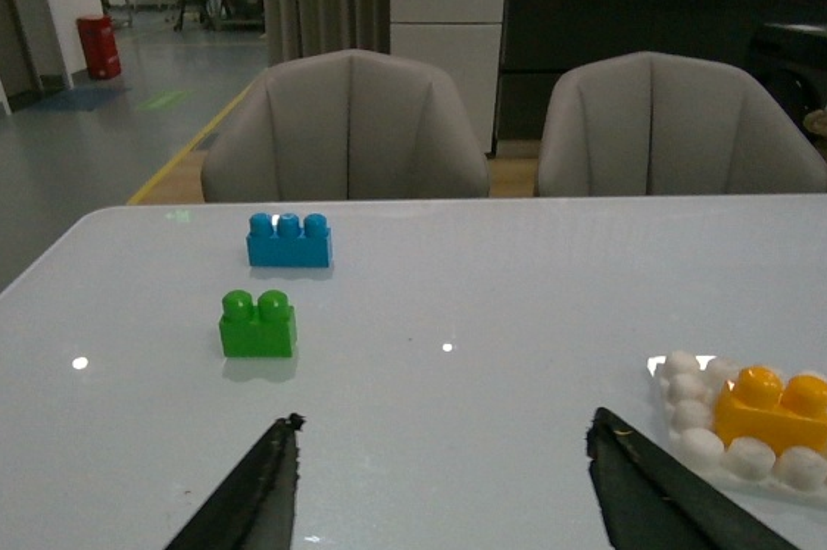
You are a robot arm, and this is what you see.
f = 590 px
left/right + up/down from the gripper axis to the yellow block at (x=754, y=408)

Right 261mm, then down 210mm

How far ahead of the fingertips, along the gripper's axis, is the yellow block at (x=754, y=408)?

Approx. 236mm

